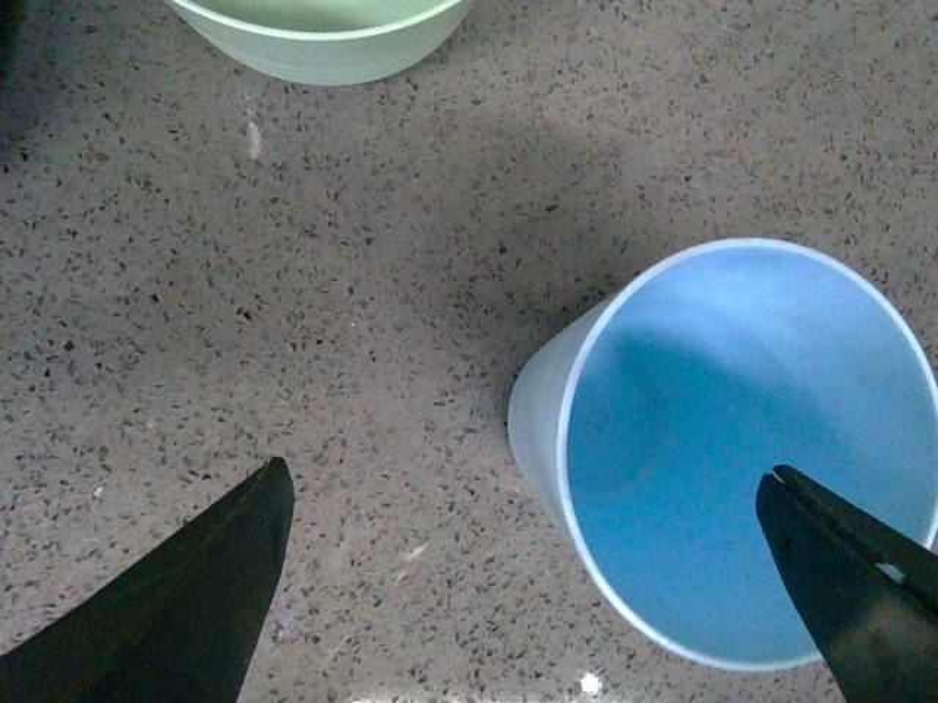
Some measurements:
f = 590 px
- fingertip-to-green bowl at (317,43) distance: 11.1 centimeters
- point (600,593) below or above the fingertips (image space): below
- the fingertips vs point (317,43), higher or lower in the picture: lower
